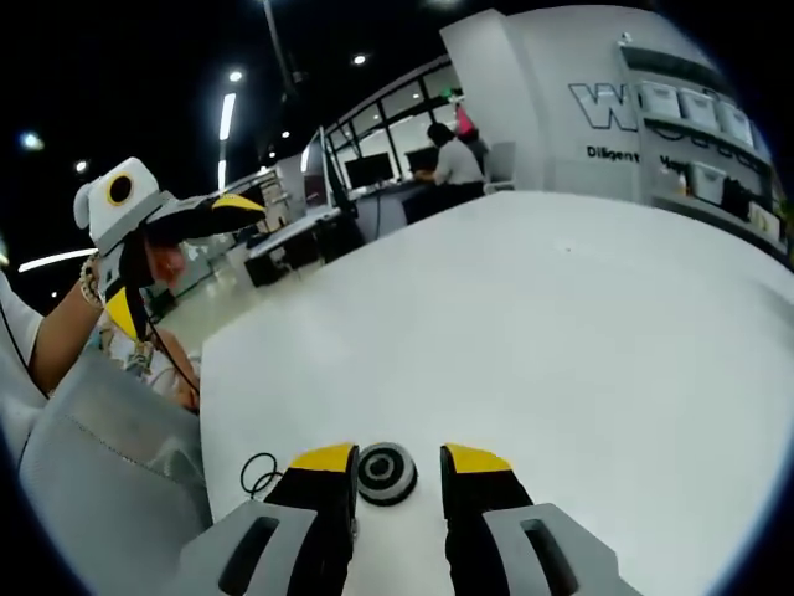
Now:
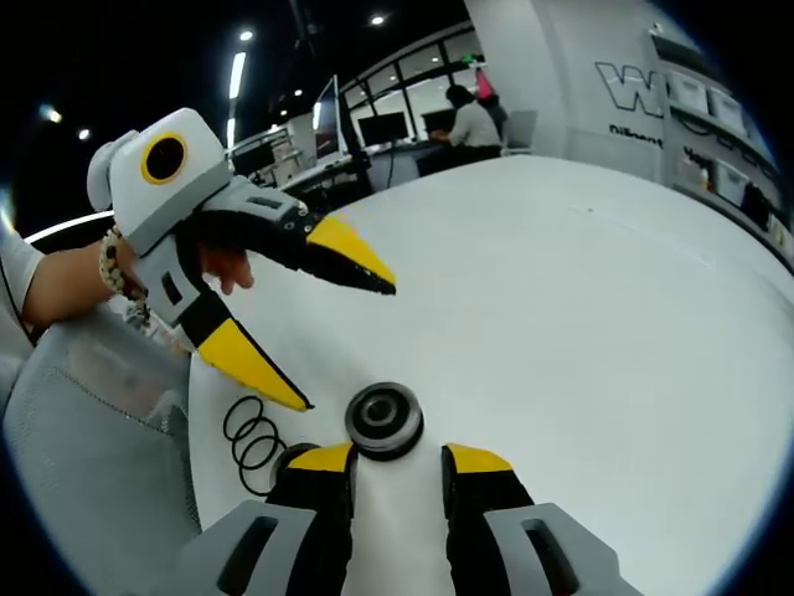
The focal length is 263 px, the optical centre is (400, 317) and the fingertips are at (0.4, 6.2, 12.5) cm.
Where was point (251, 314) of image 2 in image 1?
[253, 368]
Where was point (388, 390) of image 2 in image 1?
[386, 449]
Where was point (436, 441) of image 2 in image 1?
[430, 484]
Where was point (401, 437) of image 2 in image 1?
[400, 485]
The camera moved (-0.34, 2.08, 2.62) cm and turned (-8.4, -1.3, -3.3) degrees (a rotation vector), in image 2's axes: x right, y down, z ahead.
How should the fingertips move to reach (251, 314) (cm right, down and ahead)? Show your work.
In image 1: (253, 368)
Lens distortion: too large to triangulate
Depth by eye ≈ 29.0 cm
Right of the camera ≈ -18.5 cm
Down from the camera ≈ -0.3 cm
Offset = (right, down, depth) - fingertips = (-18.5, -0.3, 29.0) - (0.4, 6.2, 12.5) = (-18.9, -6.5, 16.5) cm
If I closed now, would that point be between the fingertips? no
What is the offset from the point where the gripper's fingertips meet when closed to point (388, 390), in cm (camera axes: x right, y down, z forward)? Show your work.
In image 1: (386, 449)
Lens distortion: too large to triangulate
Depth by eye ≈ 14.1 cm
Right of the camera = (x - centre x) × depth / focal length = (388 - 400) × 14.1 / 263 = -0.6 cm
Down from the camera = (y - centre y) × depth / focal length = (390 - 317) × 14.1 / 263 = 3.9 cm
Offset = (right, down, depth) - fingertips = (-0.6, 3.9, 14.1) - (0.4, 6.2, 12.5) = (-1.0, -2.3, 1.6) cm
If I closed now, would that point be between the fingertips? no
